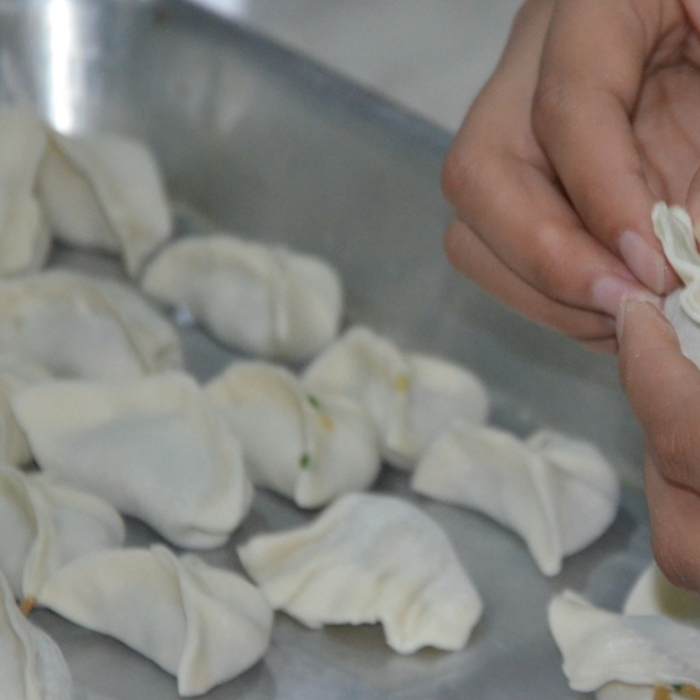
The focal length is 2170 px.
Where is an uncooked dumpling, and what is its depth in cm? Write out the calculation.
Pixel: (370, 573)
Edges: (238, 548), (480, 601)
Size in the image = √((480 - 238)² + (601 - 548)²) = 248 px
True size ≈ 6.3 cm
Distance from the camera = focal length × true size / size in the image = 2170 × 6.3 / 248 = 55.1 cm
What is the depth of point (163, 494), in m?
0.57
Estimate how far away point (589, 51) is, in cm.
52.0
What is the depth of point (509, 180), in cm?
53.0
